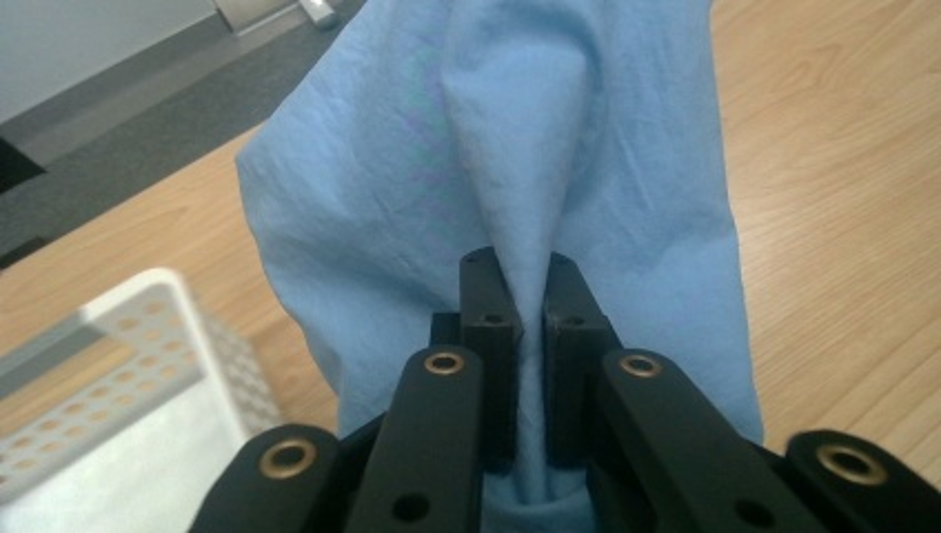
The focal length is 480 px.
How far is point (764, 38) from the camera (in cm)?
33.2
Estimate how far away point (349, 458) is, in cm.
6.5
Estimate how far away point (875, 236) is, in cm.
25.7
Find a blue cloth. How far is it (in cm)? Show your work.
Location: (380, 158)
Edge pixels: (276, 290), (734, 234)
Apparent size = sqrt((734 - 276)**2 + (290 - 234)**2) = 461 px
Actual size ~ 12.4 cm
Depth = focal length * actual size / apparent size = 480 * 12.4 / 461 = 12.9 cm
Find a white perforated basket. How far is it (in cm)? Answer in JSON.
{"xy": [138, 349], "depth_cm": 24.4}
